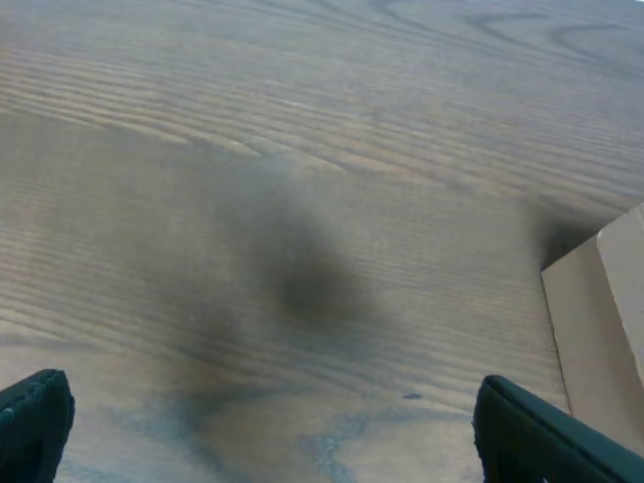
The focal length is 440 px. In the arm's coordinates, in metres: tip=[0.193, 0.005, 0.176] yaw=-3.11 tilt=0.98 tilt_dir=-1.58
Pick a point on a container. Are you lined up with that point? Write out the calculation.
Container: at (629, 334)
Spot straight below the gripper: (243, 458)
Gap right in the image ≈ 0.213 m
Gap up in the image ≈ 0.060 m
Image right, in the arm's axes = (cos(yaw), sin(yaw)) = (cos(-3.11), sin(-3.11)) = (-1.000, -0.032)
Image up, in the arm's axes = (-sin(yaw), cos(yaw)) = (0.032, -1.000)
Move = gap right × image right + gap up × image up = 0.213 × (-1.000, -0.032) + 0.060 × (0.032, -1.000) = (-0.211, -0.067) m
New position = tip + move = (0.193, 0.005) + (-0.211, -0.067) = (-0.018, -0.062) m
Distance to move = √((-0.211)² + (-0.067)²) = 0.221 m
Lined up (within 0.02 m)? 0.221 ≥ 0.02, so no
